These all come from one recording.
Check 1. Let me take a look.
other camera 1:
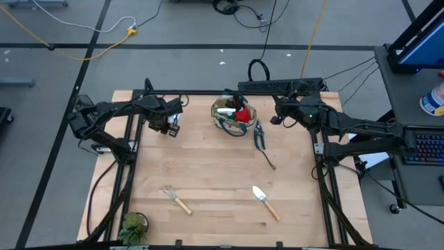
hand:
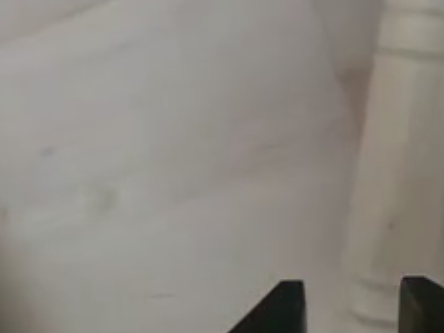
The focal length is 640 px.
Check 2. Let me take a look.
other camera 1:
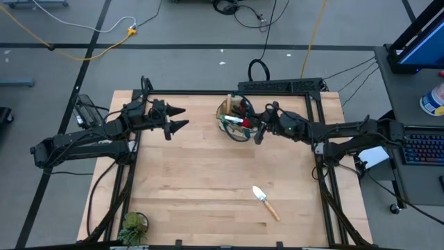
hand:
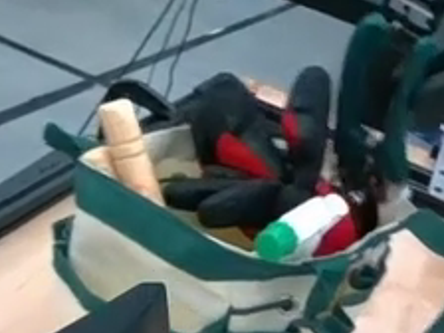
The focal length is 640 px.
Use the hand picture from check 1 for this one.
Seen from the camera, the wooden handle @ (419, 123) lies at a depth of 4.4 inches.
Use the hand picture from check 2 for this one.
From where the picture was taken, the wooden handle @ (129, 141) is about 12.0 inches away.
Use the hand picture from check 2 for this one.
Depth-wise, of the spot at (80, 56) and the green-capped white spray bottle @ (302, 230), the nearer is the green-capped white spray bottle @ (302, 230).
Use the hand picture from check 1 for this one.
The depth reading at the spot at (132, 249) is 5.9 inches.
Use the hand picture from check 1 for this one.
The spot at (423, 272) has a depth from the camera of 4.7 inches.
